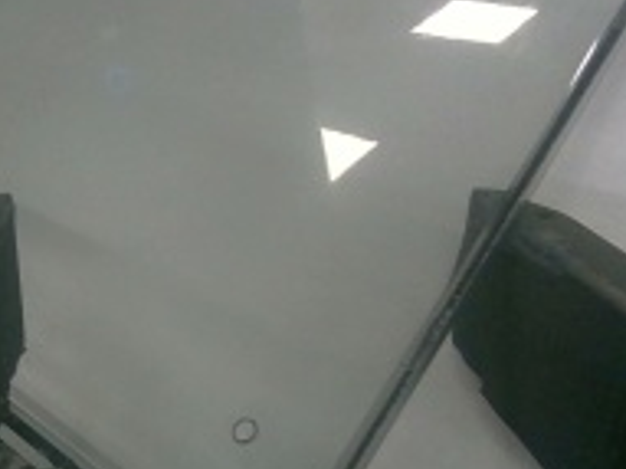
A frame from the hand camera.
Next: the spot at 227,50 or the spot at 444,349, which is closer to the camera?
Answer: The spot at 444,349
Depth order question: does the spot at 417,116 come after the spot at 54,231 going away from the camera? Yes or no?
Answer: No
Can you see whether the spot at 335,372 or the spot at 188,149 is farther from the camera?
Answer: The spot at 188,149
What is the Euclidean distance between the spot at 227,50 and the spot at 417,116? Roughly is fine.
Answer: 48 millimetres
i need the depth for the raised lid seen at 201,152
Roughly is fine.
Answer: 148 millimetres
